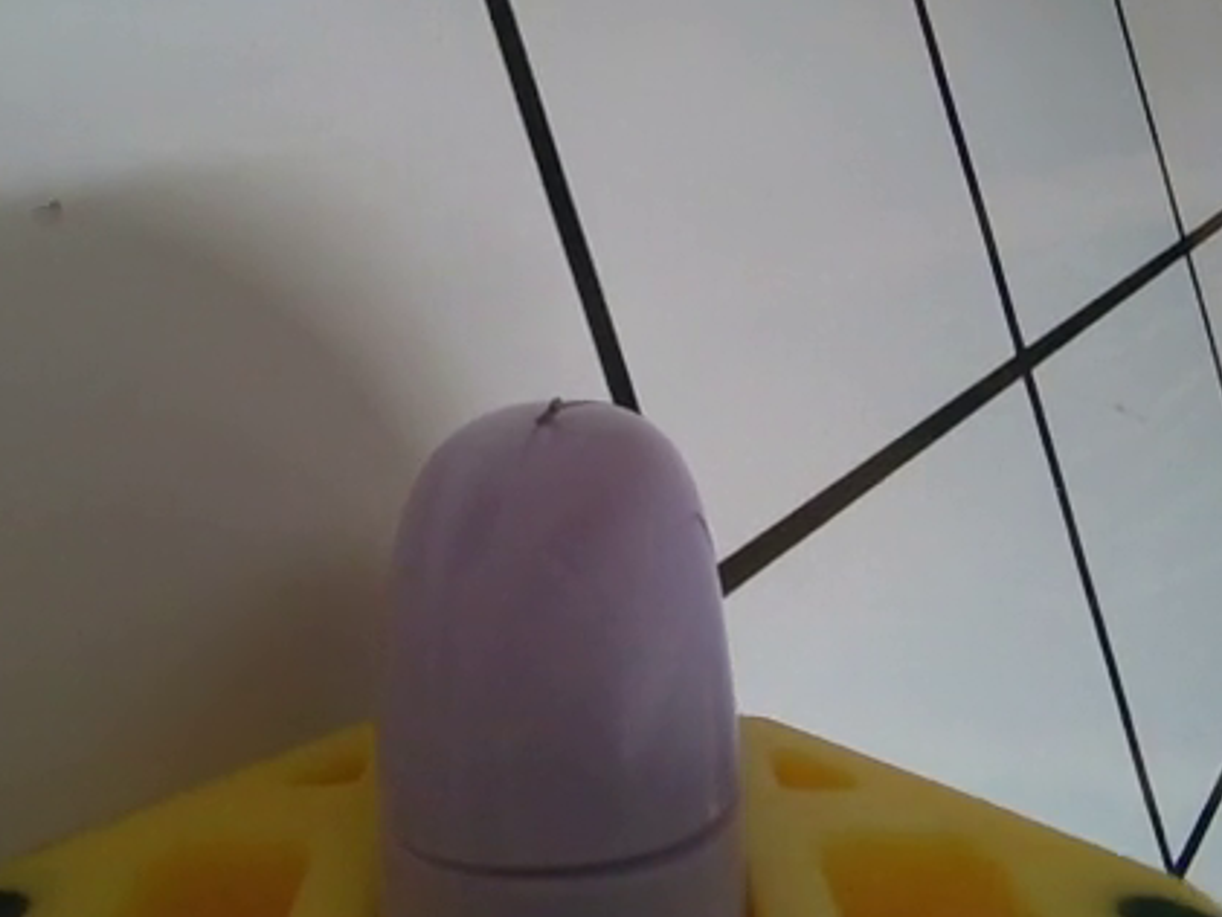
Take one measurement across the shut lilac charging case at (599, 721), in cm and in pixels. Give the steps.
Physical size ≈ 2.0 cm
Edge pixels: (381, 721), (735, 721)
Apparent size = 735 - 381 = 354 px
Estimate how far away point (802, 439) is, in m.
0.151
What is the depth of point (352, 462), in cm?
10.4
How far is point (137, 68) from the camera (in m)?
0.096
